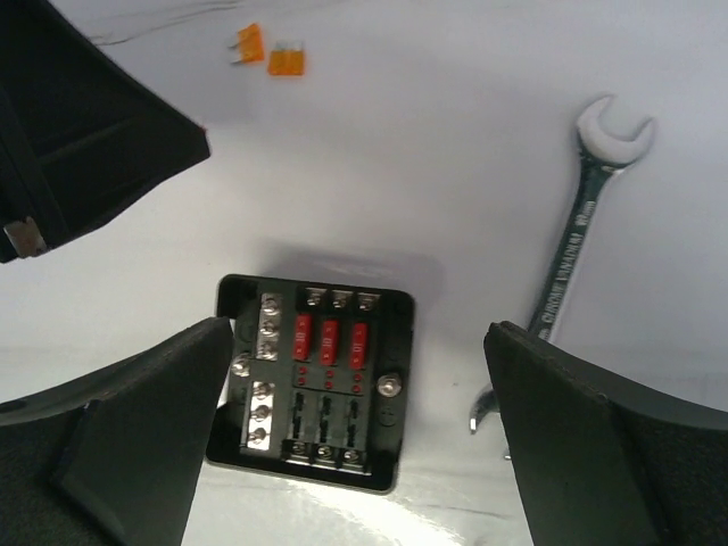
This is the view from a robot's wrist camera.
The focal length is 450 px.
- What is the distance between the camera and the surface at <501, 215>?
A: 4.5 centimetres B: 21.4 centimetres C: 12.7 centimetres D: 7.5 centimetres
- B
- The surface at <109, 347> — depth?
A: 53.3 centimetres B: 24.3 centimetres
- B
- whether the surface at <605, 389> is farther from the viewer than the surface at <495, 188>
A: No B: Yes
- A
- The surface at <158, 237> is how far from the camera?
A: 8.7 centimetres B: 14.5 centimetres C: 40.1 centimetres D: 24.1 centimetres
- D
